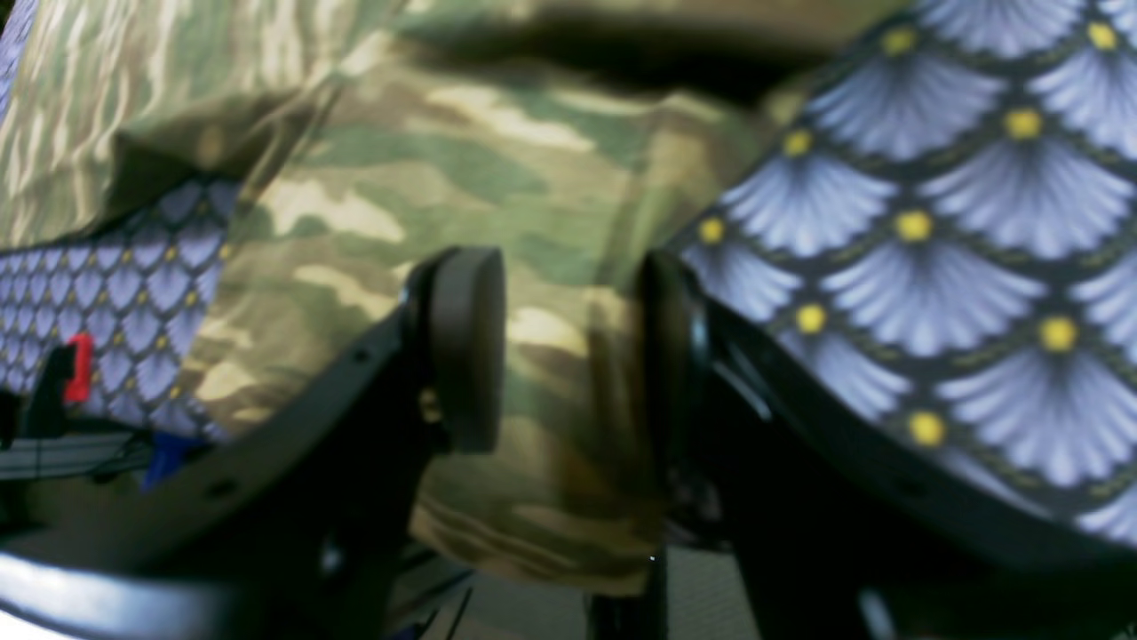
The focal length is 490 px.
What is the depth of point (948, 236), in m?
0.090
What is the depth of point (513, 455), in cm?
11.7
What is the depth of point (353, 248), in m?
0.157
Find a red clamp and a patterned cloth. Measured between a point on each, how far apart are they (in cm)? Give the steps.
Red clamp: pixel (76, 392), depth ≈ 24.6 cm
Patterned cloth: pixel (918, 243), depth ≈ 9.2 cm
Offset in the image plane ≈ 32.3 cm
Depth offset = 24.6 − 9.2 = 15.4 cm
Total distance = √(offset in the image plane² + depth offset²) = √(32.3² + 15.4²) = 35.8 cm
